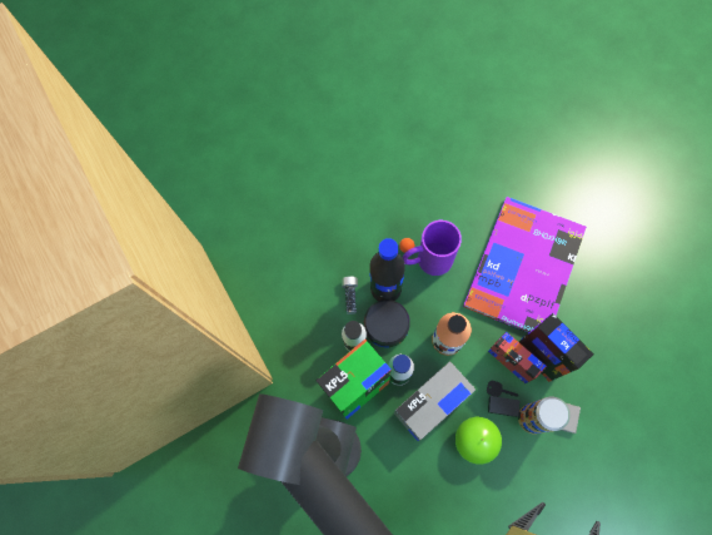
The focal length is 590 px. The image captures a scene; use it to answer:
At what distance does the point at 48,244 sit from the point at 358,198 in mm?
773

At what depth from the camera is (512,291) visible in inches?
43.80

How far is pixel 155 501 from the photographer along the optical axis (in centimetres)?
103.5

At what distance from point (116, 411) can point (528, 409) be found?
0.642 metres

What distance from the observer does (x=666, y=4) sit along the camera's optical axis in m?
1.318

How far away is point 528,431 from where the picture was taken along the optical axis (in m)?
1.033

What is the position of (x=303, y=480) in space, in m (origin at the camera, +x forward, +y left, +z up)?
(0.640, 0.057, -0.230)

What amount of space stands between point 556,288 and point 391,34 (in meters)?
0.662

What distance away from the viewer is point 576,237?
1141mm

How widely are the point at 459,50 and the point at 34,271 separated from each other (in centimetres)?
106.7

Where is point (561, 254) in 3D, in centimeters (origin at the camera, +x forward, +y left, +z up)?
(113.1, -39.1, 2.4)

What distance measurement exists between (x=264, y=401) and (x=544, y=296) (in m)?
0.648

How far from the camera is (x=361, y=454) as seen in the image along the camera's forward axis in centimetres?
104.2

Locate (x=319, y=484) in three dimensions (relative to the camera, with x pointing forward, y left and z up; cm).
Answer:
(64.1, 3.9, -23.5)

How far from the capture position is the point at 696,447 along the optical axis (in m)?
1.033

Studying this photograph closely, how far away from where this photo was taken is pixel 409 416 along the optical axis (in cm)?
99.2

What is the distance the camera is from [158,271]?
1.893 ft

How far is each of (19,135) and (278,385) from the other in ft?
2.236
